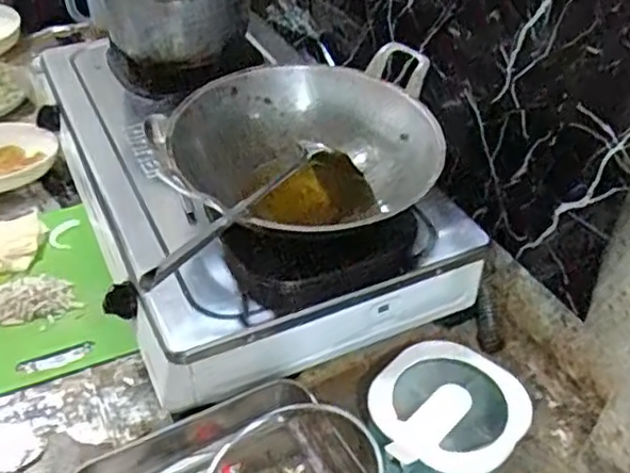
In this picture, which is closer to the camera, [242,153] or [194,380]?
[194,380]

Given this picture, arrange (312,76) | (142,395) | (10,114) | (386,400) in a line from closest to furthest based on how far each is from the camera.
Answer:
(386,400) < (142,395) < (312,76) < (10,114)

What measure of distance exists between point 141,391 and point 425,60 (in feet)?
1.635

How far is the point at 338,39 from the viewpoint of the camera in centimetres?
104.2

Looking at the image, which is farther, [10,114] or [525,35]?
[10,114]

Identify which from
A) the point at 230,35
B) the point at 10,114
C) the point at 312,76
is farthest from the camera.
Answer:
the point at 10,114

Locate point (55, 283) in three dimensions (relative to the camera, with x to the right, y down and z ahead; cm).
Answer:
(-32.9, 6.0, 87.2)

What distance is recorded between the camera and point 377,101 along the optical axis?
2.727 ft

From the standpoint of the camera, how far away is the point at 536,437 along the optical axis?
0.733 meters

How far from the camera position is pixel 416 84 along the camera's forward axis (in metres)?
0.818

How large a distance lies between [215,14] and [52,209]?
1.222 ft

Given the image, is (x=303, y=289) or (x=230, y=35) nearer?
(x=303, y=289)

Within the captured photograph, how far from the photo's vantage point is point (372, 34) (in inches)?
38.24

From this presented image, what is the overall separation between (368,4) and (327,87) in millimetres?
190

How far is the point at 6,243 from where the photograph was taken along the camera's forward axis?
916mm

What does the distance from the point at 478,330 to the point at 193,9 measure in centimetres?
58.9

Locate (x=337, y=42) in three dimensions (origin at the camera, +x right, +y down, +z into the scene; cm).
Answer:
(3.4, -29.2, 104.4)

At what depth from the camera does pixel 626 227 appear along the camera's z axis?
64.8 centimetres

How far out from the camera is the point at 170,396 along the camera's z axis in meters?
0.685

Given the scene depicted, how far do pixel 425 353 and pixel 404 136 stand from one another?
0.817 ft

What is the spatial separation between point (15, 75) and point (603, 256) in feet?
3.480

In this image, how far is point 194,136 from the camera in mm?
779

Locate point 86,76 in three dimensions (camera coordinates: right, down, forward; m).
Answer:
(-0.376, -0.263, 1.133)
